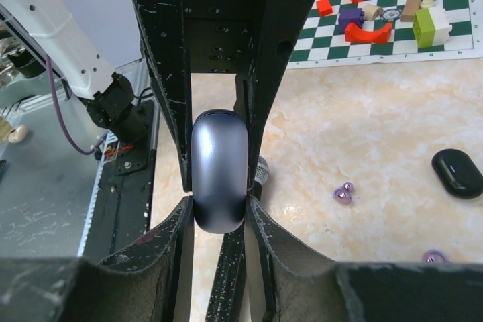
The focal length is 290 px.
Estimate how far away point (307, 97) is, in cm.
51.5
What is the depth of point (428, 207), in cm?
34.6
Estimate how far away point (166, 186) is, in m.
0.508
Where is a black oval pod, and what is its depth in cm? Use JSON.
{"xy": [459, 174], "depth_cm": 33.3}
